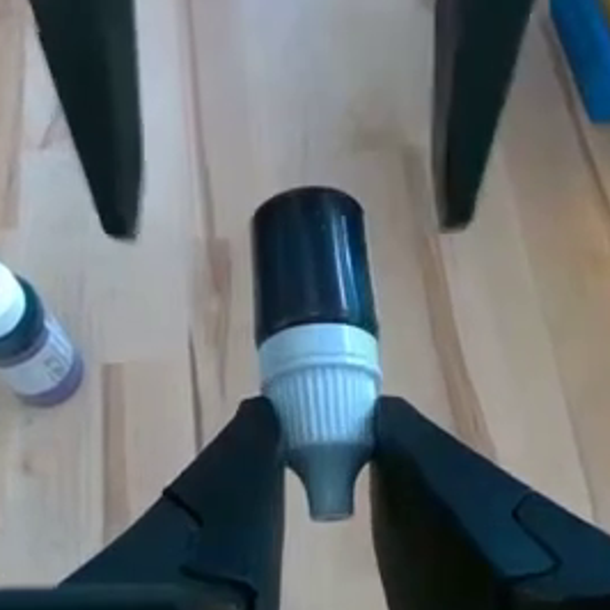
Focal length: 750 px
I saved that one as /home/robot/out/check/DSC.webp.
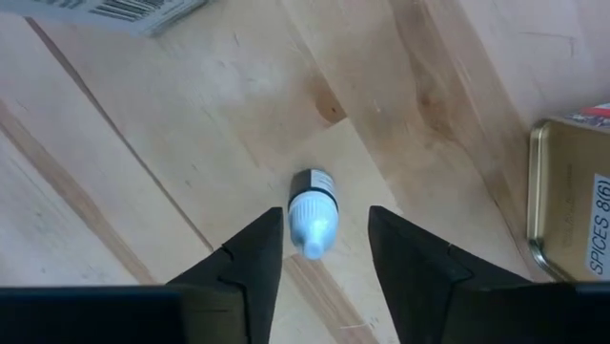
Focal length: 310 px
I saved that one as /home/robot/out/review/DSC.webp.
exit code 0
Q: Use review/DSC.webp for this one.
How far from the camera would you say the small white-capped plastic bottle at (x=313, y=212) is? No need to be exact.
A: 10cm.
